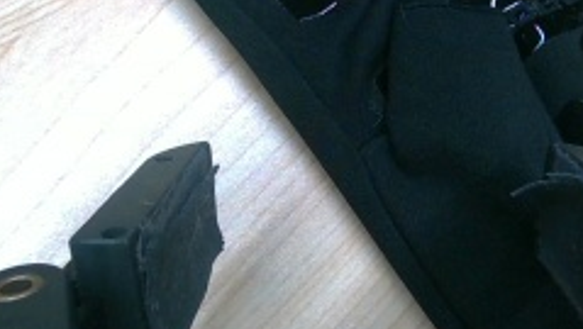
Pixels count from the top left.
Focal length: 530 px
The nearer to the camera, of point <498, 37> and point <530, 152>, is point <530, 152>.
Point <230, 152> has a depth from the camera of 130 mm.
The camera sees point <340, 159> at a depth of 127 mm.
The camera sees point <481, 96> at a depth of 123 mm.
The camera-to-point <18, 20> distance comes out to 142 mm.
